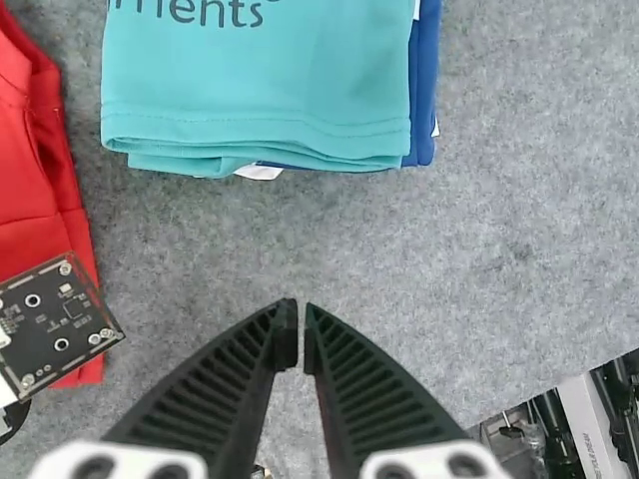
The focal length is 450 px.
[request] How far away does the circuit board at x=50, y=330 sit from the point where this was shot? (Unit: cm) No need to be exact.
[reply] 17
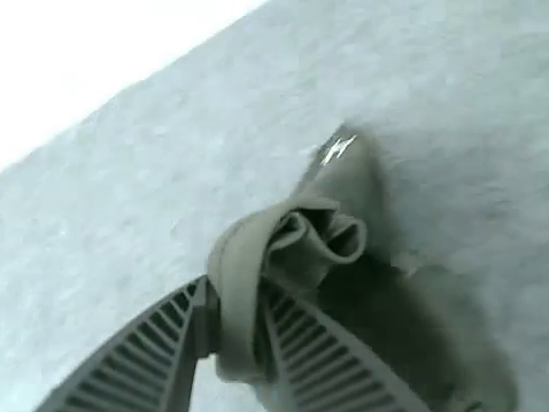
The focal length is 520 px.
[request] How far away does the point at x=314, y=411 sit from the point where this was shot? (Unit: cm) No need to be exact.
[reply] 9
